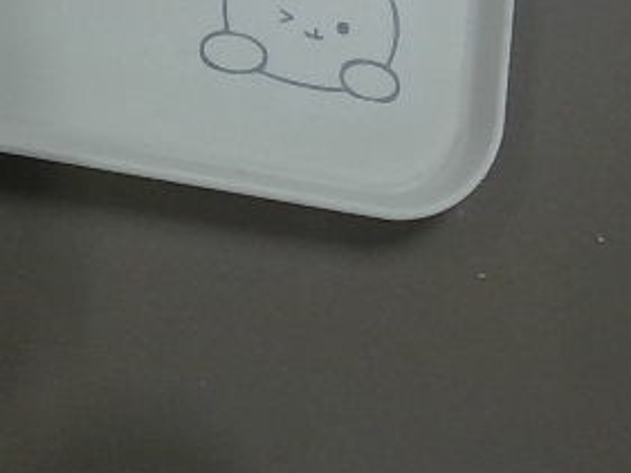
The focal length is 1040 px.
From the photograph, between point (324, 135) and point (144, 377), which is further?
point (324, 135)

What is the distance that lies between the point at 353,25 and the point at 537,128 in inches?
2.60

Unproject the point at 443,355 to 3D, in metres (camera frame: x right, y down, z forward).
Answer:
(0.037, 0.034, 0.303)

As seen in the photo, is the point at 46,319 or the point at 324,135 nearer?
the point at 46,319

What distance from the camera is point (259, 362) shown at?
28.6cm

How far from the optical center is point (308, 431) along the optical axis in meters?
0.288

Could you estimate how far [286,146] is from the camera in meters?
0.294

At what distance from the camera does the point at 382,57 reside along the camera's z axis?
12.05 inches

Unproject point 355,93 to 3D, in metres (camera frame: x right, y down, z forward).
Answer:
(0.012, -0.042, 0.302)

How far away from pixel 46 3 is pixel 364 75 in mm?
92

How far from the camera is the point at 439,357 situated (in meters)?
0.303

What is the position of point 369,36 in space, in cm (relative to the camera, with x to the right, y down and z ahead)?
(1.6, -5.9, 30.5)

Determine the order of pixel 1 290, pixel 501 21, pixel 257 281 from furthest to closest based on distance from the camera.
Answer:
pixel 501 21
pixel 257 281
pixel 1 290

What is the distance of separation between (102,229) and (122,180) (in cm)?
1.4

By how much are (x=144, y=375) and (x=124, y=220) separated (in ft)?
0.136

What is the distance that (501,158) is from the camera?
12.45 inches

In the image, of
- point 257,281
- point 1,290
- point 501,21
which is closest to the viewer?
point 1,290

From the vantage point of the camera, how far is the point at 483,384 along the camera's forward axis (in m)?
0.306

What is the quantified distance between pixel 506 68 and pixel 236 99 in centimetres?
8.0

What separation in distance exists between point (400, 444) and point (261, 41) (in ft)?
0.395

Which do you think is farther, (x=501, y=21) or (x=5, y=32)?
(x=501, y=21)

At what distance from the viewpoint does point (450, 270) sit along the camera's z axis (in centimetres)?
30.7

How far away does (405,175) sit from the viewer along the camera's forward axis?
30.4 centimetres
